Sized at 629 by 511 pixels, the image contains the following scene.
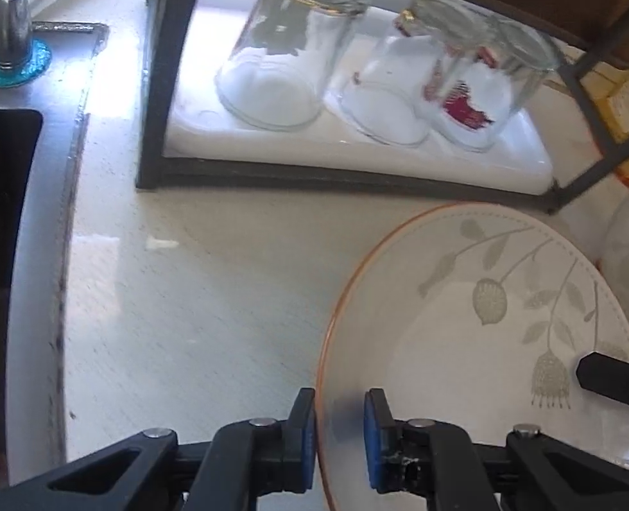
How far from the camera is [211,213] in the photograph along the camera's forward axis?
22.3 centimetres

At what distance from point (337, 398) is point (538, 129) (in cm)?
34.3

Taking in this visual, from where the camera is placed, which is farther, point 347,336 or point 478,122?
point 478,122

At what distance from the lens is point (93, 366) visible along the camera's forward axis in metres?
0.173

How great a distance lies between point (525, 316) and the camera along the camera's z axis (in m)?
0.207

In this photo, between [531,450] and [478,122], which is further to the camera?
[478,122]

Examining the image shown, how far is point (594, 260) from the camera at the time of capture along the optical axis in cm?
33.3

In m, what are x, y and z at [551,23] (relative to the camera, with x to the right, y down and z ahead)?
(0.151, -0.156, 0.261)

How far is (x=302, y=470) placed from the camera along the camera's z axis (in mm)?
95

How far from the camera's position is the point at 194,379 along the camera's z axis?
0.611ft

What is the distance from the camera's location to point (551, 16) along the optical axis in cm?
25.6

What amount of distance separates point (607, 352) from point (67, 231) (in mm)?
261

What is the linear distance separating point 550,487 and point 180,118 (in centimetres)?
21.3

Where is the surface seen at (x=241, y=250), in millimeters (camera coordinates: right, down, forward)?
(-34, -3, 221)

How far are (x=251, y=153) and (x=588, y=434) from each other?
8.44 inches

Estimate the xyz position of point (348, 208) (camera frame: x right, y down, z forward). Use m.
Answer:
(0.018, -0.025, 0.256)

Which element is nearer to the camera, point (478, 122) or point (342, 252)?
point (342, 252)

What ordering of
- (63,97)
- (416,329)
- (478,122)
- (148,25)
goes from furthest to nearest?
1. (478,122)
2. (148,25)
3. (63,97)
4. (416,329)

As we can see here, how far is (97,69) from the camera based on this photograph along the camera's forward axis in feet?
0.788

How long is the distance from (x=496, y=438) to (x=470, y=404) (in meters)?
0.022

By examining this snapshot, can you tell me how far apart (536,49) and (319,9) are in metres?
0.152

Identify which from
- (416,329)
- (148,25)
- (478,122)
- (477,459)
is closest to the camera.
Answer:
(477,459)

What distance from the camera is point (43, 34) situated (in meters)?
0.236
